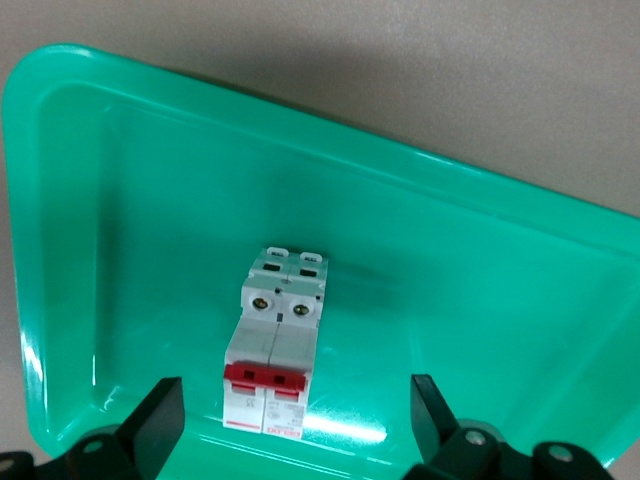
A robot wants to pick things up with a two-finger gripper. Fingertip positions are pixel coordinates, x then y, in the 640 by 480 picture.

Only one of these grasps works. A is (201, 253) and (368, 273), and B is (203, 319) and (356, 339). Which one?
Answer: B

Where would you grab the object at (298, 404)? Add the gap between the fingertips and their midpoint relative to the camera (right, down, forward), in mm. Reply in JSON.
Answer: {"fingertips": [[218, 329], [339, 349]], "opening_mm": 57, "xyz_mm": [-20, 46, 180]}

